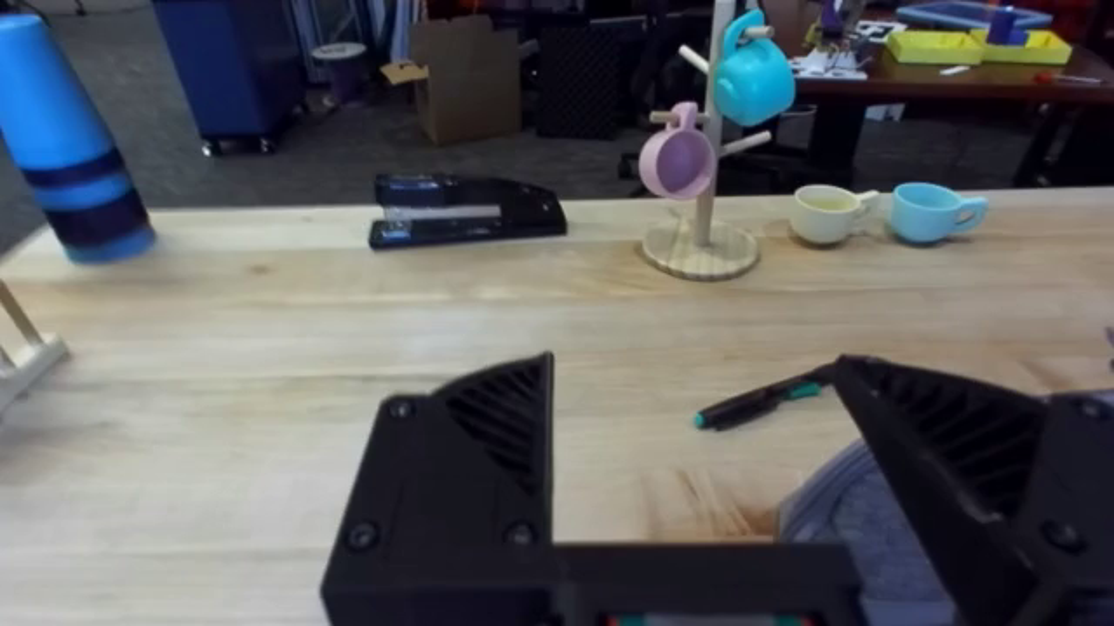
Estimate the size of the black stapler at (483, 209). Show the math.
Physical size ≈ 16.3 cm
Edges: (386, 212), (562, 207)
Size in the image = √((562 - 386)² + (212 - 207)²) = 176 px
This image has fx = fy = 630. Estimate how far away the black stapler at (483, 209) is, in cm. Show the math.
Depth = focal length × physical size / size in the image = 630 × 16.3 / 176 = 58.3 cm
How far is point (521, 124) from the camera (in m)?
3.297
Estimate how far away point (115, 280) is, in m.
0.553
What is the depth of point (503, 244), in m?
0.591
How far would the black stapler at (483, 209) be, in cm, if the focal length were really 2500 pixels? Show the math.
Depth = focal length × physical size / size in the image = 2500 × 16.3 / 176 = 231.5 cm
